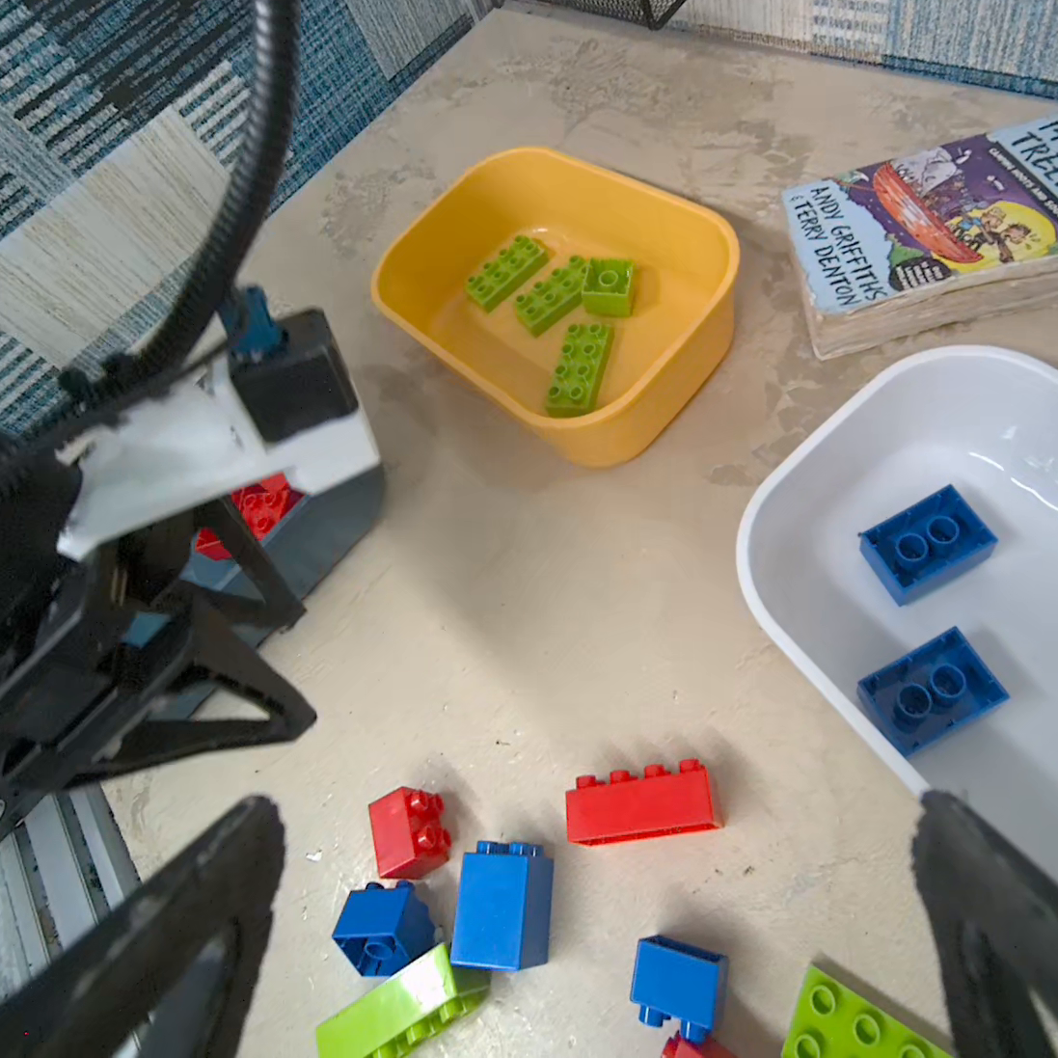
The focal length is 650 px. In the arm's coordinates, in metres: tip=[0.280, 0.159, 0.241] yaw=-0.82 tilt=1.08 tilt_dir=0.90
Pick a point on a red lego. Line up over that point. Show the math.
Red lego: at (644, 806)
Where the gripper would land: (749, 914)
Gap right in the picture ≈ -0.039 m
Gap up in the picture ≈ 0.038 m
Picture right, in the arm's axes = (cos(yaw), sin(yaw)) = (cos(-0.82), sin(-0.82)) = (0.682, -0.731)
Picture up, in the arm's axes = (-sin(yaw), cos(yaw)) = (0.731, 0.682)
Move = gap right × picture right + gap up × picture up = -0.039 × (0.682, -0.731) + 0.038 × (0.731, 0.682) = (0.001, 0.054) m
Target = tip + move = (0.280, 0.159) + (0.001, 0.054) = (0.281, 0.213) m
Length of the move = √(0.001² + 0.054²) = 0.054 m
Already lined up (within 0.02 m)? 0.054 ≥ 0.02, so no
